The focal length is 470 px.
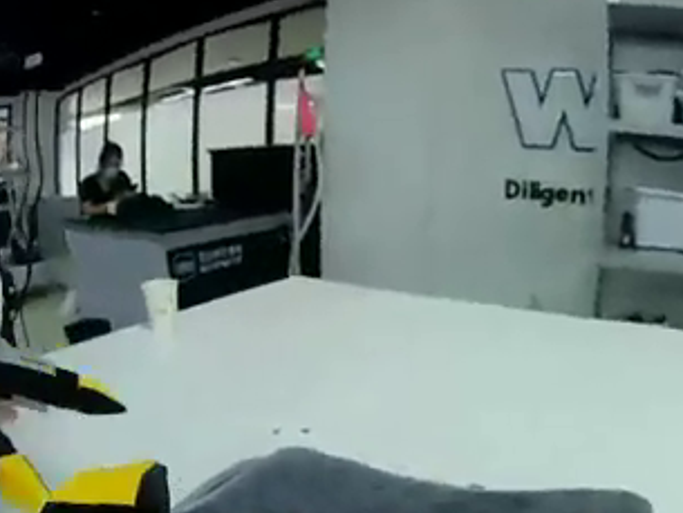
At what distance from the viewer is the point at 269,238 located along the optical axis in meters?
2.90

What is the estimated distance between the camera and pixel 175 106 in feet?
15.13

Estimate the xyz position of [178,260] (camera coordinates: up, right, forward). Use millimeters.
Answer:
(-21, -841, 2334)

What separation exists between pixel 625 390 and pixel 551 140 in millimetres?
2105

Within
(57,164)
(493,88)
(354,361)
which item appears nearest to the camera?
(354,361)

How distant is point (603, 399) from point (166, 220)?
8.070ft

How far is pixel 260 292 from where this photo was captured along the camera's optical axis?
1.11 metres

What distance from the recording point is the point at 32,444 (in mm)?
436

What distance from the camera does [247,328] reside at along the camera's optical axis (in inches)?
33.84

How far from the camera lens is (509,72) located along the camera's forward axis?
2.39 meters

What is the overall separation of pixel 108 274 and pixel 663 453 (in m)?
2.71

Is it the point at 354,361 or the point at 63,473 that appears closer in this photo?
the point at 63,473

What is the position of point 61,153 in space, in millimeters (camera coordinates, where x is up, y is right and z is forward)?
(1417, -3998, 5740)

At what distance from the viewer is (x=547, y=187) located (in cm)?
238.4

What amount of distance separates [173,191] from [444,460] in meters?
4.82

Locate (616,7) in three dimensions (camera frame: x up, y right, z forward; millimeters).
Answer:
(1074, 1115, 1555)

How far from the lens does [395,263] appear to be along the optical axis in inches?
112.77

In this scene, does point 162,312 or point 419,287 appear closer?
point 162,312

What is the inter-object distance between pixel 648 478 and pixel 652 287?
2166 mm

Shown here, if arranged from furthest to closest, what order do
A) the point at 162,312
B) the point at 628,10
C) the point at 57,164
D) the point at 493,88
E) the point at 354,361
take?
the point at 57,164 → the point at 493,88 → the point at 628,10 → the point at 162,312 → the point at 354,361

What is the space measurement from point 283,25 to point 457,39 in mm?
1884

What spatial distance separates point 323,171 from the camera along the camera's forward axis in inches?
117.34
